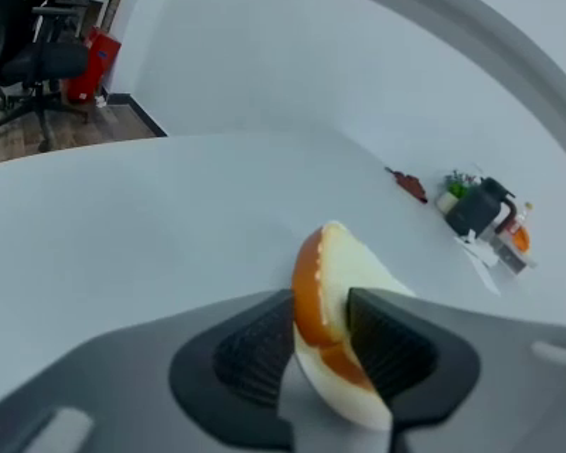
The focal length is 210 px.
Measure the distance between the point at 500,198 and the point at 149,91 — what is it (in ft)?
6.795

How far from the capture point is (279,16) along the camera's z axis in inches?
27.54

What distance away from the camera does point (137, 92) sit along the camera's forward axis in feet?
4.374

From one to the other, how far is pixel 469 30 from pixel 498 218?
28.93 inches

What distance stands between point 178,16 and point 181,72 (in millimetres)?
412

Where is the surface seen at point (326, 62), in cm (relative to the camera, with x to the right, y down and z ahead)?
(16.4, -67.9, 71.2)

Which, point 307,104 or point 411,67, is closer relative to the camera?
point 411,67

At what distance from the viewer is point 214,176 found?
201mm

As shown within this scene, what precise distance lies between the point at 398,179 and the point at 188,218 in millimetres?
704

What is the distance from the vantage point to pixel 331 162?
1.408 feet

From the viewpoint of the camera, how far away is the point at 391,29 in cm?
53.7

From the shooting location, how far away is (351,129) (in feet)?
2.577

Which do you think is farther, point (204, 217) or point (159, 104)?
point (159, 104)

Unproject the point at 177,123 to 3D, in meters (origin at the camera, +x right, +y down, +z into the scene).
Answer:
(-0.710, -0.637, 1.243)

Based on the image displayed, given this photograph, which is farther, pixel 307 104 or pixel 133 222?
pixel 307 104

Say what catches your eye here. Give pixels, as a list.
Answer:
- slice (330, 309)

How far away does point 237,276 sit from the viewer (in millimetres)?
144

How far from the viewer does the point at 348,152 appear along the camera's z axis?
59.2 centimetres
